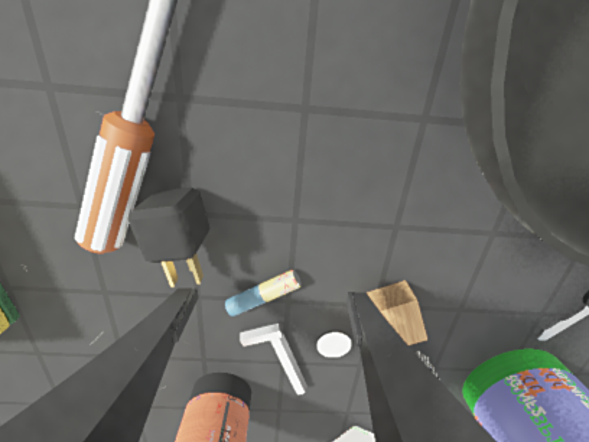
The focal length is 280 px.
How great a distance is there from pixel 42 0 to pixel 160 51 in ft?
0.160

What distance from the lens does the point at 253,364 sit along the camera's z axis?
192 mm

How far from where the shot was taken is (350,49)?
0.118 metres

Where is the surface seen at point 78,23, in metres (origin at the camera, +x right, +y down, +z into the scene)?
(-0.083, -0.075, 0.113)

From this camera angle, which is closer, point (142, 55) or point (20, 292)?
point (142, 55)

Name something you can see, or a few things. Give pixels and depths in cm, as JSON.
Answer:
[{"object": "block", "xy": [400, 311], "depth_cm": 15.2}, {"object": "battery", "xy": [263, 293], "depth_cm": 15.5}, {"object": "screwdriver", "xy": [129, 127], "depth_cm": 11.2}, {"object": "charger", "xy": [171, 228], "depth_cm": 11.5}, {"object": "coin", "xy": [334, 344], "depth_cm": 18.3}, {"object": "bottle", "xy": [215, 416], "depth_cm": 16.7}]

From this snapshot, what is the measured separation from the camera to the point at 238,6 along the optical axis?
11.1cm

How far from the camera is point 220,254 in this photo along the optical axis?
0.511ft

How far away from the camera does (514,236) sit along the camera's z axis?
0.154 metres

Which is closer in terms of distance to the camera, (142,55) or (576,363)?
(142,55)

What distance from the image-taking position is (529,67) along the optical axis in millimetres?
118

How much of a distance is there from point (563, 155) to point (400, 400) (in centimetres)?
12.8

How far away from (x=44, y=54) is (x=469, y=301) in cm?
24.4

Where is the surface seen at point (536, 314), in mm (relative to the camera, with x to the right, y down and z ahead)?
(153, 60, 178)

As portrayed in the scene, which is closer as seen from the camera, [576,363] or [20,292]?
[20,292]

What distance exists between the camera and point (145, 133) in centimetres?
11.6

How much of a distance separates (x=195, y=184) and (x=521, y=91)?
14.9 centimetres

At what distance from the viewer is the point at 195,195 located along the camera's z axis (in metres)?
0.132
